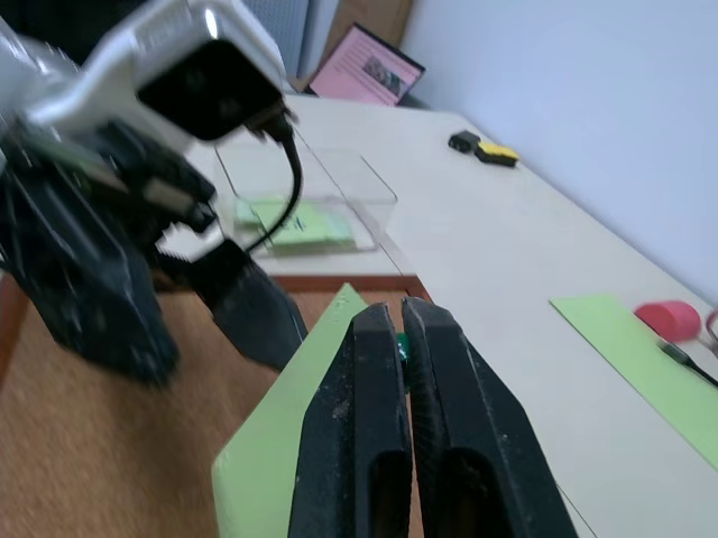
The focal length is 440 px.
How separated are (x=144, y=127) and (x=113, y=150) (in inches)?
0.81

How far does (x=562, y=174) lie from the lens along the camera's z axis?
28.70 inches

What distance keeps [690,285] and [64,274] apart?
689 millimetres

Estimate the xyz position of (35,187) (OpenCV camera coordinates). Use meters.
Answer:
(-0.079, -0.020, 0.108)

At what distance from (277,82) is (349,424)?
0.400 ft

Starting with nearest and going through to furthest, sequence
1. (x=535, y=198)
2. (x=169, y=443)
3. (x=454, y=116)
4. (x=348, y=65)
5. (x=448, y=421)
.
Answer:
1. (x=448, y=421)
2. (x=169, y=443)
3. (x=535, y=198)
4. (x=454, y=116)
5. (x=348, y=65)

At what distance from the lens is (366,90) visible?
1020 millimetres

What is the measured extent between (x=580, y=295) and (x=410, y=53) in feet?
2.460

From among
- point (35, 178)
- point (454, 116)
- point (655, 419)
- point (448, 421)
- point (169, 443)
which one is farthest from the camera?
point (454, 116)

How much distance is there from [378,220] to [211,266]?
0.247 meters

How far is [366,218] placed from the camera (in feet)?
1.306

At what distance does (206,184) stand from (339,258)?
0.803 ft

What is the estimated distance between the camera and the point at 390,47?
0.999 metres

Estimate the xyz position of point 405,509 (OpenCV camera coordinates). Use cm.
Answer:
(0.7, 3.3, 6.1)

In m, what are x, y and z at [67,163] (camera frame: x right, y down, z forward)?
(-0.075, -0.028, 0.115)

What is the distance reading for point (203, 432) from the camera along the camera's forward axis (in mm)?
223

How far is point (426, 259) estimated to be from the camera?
438 mm

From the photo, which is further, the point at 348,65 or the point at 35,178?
the point at 348,65

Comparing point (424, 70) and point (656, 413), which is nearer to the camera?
point (656, 413)

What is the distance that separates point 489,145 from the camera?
0.753 metres

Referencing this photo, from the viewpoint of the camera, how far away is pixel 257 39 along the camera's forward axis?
0.463 ft

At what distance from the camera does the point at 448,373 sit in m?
0.069

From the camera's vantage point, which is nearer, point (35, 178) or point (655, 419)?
point (35, 178)
